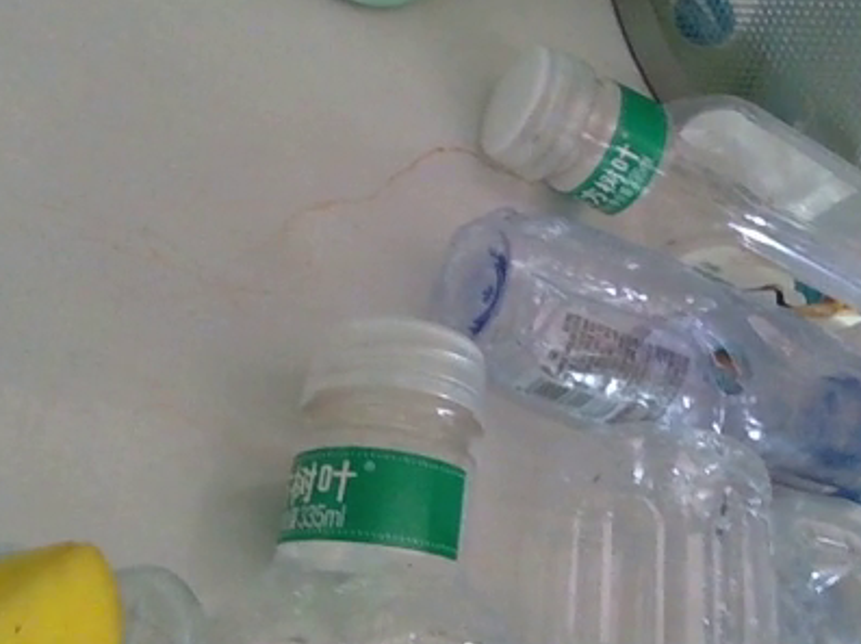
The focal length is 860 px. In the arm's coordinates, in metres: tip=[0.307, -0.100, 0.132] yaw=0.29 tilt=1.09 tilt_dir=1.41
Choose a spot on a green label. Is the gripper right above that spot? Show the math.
Green label: at (354, 495)
Going straight down, the gripper lands at: (267, 628)
Offset right in the picture ≈ 0.015 m
Offset up in the picture ≈ 0.024 m
Picture right, in the arm's axes = (cos(yaw), sin(yaw)) = (cos(0.29), sin(0.29)) = (0.958, 0.286)
Picture up, in the arm's axes = (-sin(yaw), cos(yaw)) = (-0.286, 0.958)
Move = offset right × picture right + offset up × picture up = 0.015 × (0.958, 0.286) + 0.024 × (-0.286, 0.958) = (0.008, 0.027) m
Target = tip + move = (0.307, -0.100) + (0.008, 0.027) = (0.315, -0.073) m
Length of the move = √(0.008² + 0.027²) = 0.028 m
Lined up (within 0.02 m)? 0.028 ≥ 0.02, so no
